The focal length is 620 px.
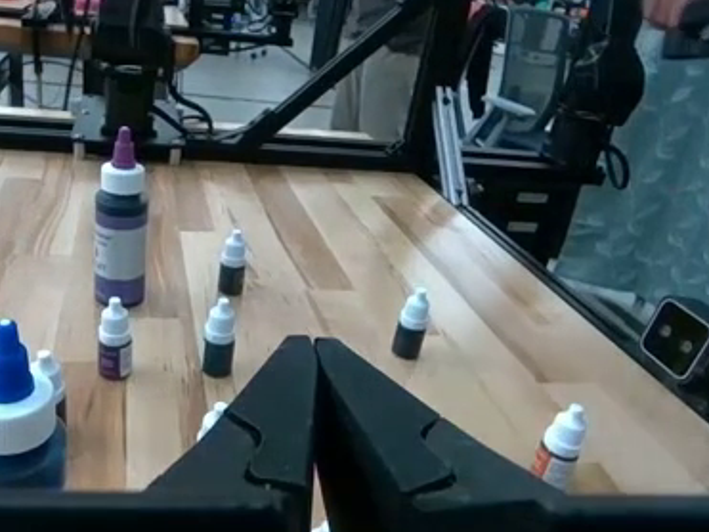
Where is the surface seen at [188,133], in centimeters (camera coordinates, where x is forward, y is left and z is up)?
(70.2, 19.5, 15.5)

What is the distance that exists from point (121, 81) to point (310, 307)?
0.357 m

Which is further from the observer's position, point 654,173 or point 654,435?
point 654,173

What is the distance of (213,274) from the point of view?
47.5 centimetres

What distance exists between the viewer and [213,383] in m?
0.358

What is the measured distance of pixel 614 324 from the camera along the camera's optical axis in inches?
20.62

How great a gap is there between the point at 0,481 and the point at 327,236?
42.6 centimetres

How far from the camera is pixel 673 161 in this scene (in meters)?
1.983

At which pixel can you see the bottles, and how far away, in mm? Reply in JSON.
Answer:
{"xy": [121, 228], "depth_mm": 377}

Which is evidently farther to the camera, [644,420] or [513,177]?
[513,177]

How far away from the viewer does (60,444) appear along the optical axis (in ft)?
0.643

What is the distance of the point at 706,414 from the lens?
43.4cm

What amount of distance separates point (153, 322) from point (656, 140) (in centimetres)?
197.7

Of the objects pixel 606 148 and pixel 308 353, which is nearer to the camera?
pixel 308 353

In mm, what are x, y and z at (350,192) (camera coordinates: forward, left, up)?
(701, 7, 82)

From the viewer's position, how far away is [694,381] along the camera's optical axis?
44.4 centimetres

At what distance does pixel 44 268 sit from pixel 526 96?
284.1cm

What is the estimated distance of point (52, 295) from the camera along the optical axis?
405 mm
